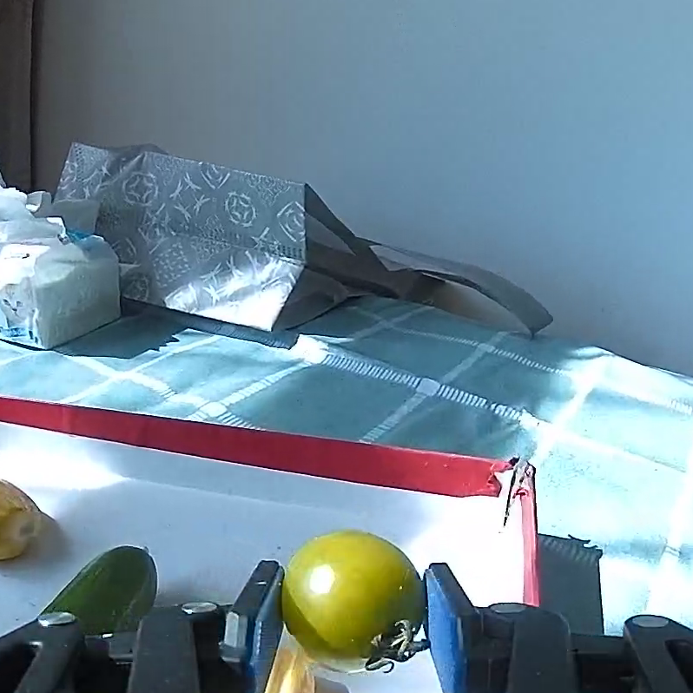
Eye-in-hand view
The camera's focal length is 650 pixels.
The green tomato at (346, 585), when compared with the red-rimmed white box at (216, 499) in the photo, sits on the right.
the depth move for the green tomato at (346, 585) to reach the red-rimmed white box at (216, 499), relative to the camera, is farther
